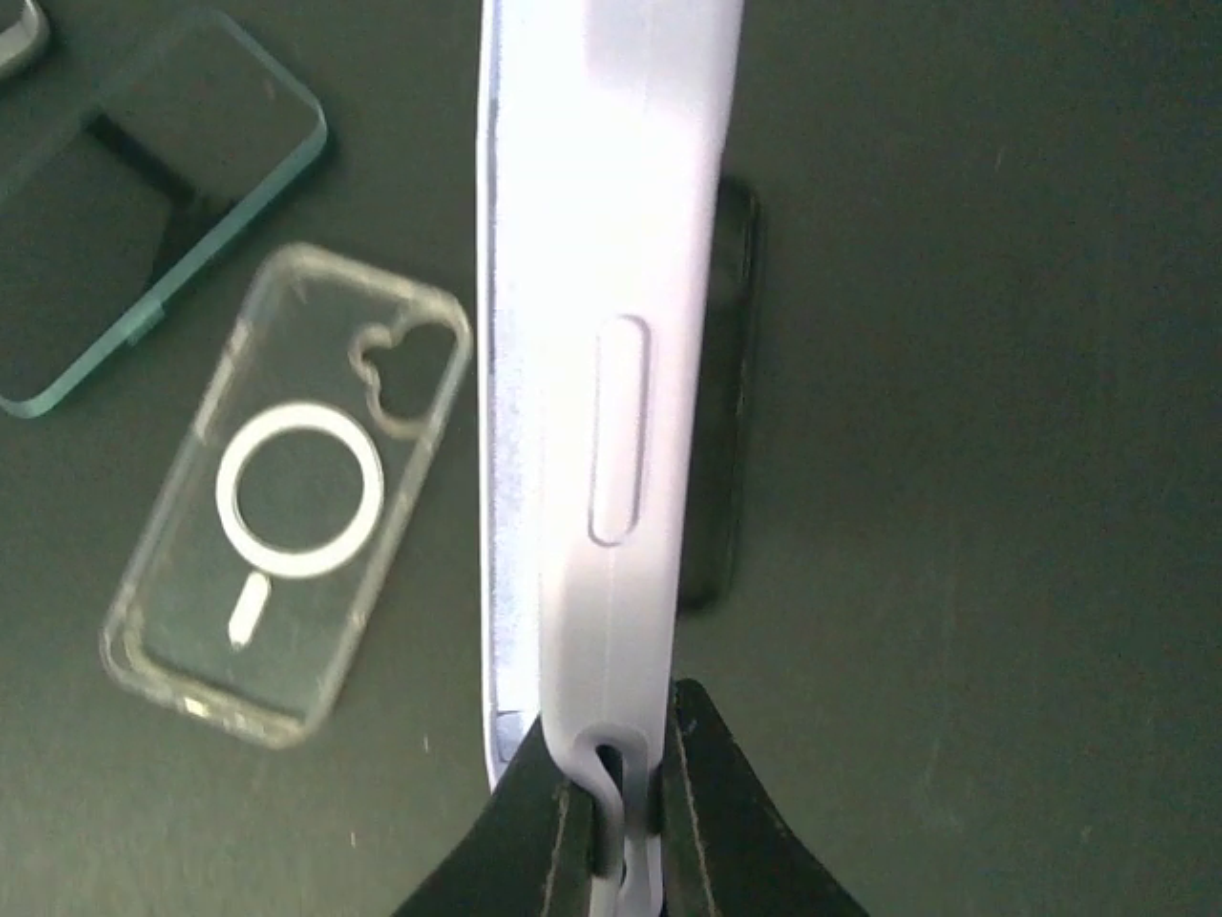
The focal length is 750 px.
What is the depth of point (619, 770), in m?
0.069
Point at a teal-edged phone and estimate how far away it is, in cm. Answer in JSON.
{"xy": [121, 205], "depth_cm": 25.8}
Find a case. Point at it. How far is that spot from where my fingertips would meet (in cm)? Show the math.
Where the fingertips would meet: at (625, 721), depth ≈ 9.6 cm
Case: at (252, 581), depth ≈ 24.3 cm
Forward = object depth - fingertip depth = 24.3 - 9.6 = 14.7 cm
Right of the fingertips ≈ -11.8 cm
Down from the fingertips ≈ 0.6 cm
Total distance = √(forward² + right² + down²) = √(14.7² + (-11.8)² + 0.6²) = 18.9 cm
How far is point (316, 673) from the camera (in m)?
0.239
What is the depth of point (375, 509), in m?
0.246
